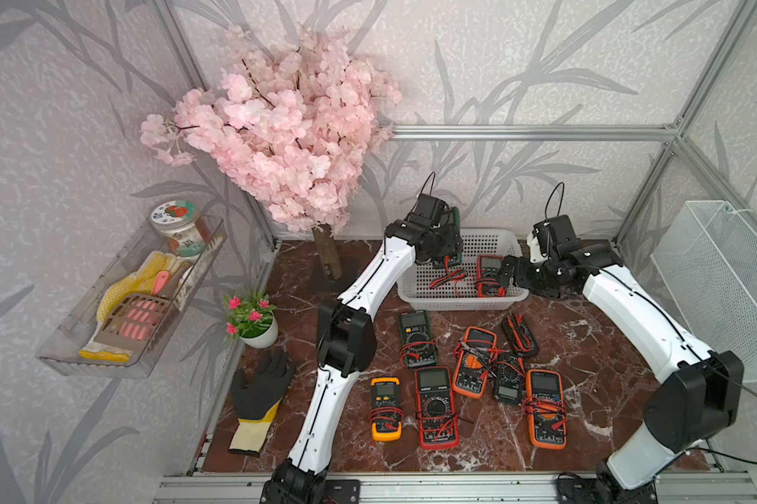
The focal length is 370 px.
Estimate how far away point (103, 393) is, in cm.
64.8
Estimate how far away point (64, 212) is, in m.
0.567
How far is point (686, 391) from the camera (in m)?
0.432
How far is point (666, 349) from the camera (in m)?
0.472
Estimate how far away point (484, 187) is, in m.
1.124
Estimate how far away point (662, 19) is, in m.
0.789
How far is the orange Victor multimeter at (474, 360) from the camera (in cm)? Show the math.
Opposite edges: (465, 394), (483, 326)
True size ≈ 17.7 cm
Size in pixels = √((483 - 465)² + (394 - 326)²) = 70 px
Depth = focal length · true size / size in pixels = 370 · 17.7 / 70 = 93.6 cm
